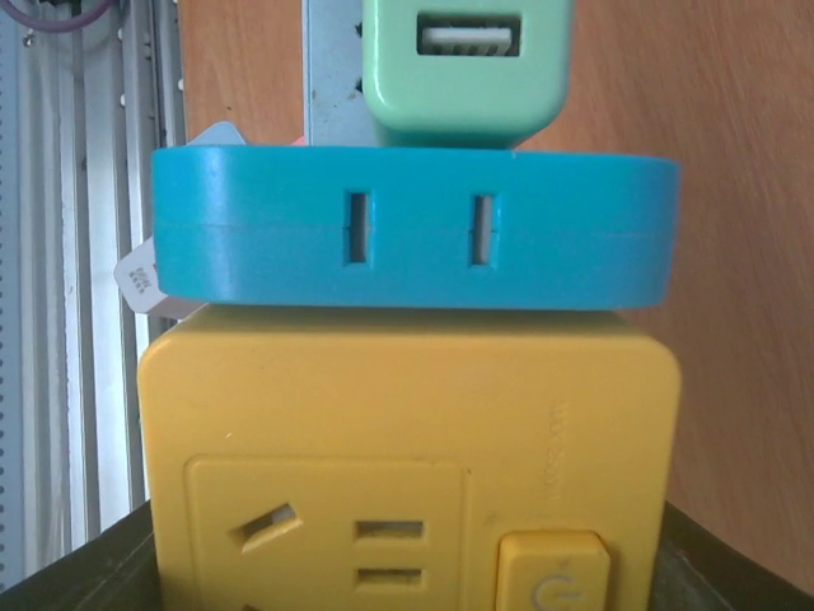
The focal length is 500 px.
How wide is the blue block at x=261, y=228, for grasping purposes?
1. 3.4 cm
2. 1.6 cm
2
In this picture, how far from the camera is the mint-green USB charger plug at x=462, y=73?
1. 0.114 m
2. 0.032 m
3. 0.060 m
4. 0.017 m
3
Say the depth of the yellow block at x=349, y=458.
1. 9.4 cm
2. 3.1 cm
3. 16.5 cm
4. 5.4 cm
4
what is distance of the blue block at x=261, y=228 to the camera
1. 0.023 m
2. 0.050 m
2
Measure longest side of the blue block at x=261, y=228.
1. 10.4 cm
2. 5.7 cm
2
